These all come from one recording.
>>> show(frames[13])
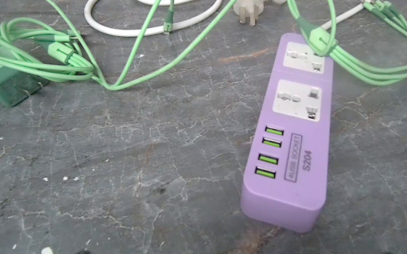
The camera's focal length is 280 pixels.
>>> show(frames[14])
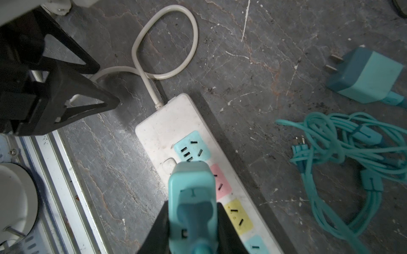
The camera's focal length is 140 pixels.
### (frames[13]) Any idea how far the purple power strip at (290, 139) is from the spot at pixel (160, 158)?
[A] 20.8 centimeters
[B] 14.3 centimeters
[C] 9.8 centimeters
[C] 9.8 centimeters

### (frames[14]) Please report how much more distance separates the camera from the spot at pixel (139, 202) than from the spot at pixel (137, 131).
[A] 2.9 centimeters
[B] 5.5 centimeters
[A] 2.9 centimeters

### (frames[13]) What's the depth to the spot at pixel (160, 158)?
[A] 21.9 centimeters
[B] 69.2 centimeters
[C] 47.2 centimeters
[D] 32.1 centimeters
[A] 21.9 centimeters

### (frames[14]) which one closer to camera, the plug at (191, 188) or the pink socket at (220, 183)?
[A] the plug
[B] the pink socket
[A] the plug

